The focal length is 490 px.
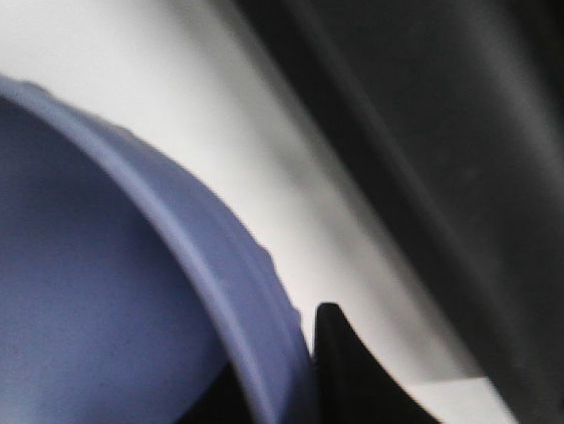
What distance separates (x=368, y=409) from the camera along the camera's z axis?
72 mm

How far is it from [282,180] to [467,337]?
14.1 centimetres

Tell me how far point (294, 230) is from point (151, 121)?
113 mm

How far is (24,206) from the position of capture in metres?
0.14

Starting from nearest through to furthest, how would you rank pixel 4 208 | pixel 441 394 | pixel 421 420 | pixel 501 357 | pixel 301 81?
pixel 421 420 < pixel 4 208 < pixel 301 81 < pixel 501 357 < pixel 441 394

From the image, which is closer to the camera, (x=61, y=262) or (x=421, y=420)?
(x=421, y=420)

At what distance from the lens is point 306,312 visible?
346 millimetres

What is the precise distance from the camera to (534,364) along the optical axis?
0.852ft

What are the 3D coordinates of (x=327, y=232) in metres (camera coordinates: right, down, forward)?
(0.030, 0.014, 0.322)

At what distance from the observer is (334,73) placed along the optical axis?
223 millimetres

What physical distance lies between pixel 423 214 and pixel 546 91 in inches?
3.47

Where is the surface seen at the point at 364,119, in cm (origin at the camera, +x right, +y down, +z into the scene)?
(3.9, -4.4, 23.0)

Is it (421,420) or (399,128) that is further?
(399,128)

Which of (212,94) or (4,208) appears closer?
(4,208)

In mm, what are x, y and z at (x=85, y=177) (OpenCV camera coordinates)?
(-52, -9, 134)

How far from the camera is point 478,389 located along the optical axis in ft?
1.16

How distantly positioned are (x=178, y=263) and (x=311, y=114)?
117mm

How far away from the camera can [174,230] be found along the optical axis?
76 millimetres

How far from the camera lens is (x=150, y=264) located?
0.14 meters

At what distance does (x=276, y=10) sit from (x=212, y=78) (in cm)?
9.2

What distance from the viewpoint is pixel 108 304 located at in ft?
0.48

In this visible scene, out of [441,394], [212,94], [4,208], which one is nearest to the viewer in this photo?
[4,208]

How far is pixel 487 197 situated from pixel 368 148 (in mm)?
73
